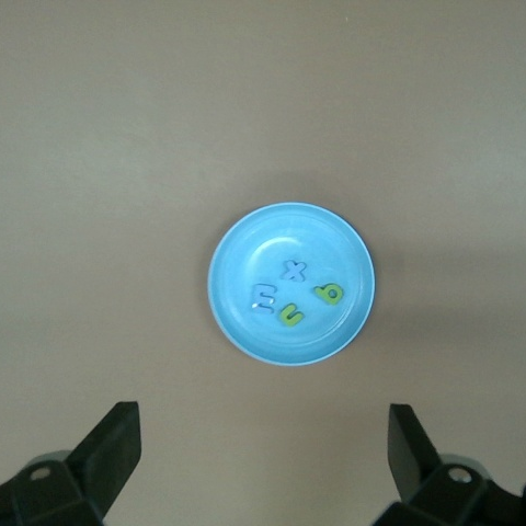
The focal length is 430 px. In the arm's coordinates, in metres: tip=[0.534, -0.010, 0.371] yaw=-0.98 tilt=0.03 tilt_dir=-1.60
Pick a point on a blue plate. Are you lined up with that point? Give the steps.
Blue plate: at (253, 248)
Spot straight below the gripper: (276, 287)
Error right in the picture ≈ -0.028 m
Error up in the picture ≈ 0.049 m
Picture right, in the arm's axes = (cos(yaw), sin(yaw)) = (cos(-0.98), sin(-0.98)) = (0.557, -0.830)
Picture up, in the arm's axes = (-sin(yaw), cos(yaw)) = (0.830, 0.557)
Move = error right * picture right + error up * picture up = -0.028 * (0.557, -0.830) + 0.049 * (0.830, 0.557) = (0.025, 0.051) m
New position = tip + move = (0.534, -0.010) + (0.025, 0.051) = (0.559, 0.041) m
Length of the move = sqrt(0.025^2 + 0.051^2) = 0.057 m
Lined up (within 0.02 m)? 0.057 >= 0.02, so no
